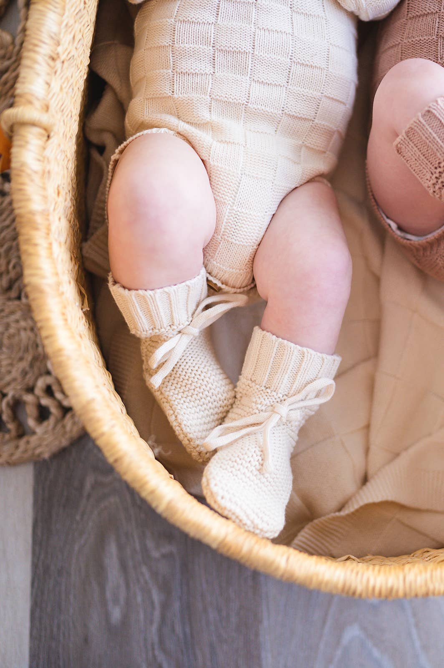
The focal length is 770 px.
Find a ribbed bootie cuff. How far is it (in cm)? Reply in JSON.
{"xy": [284, 363], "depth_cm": 46.6}
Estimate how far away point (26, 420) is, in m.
0.56
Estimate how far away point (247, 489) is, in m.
0.44
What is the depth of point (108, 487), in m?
0.57
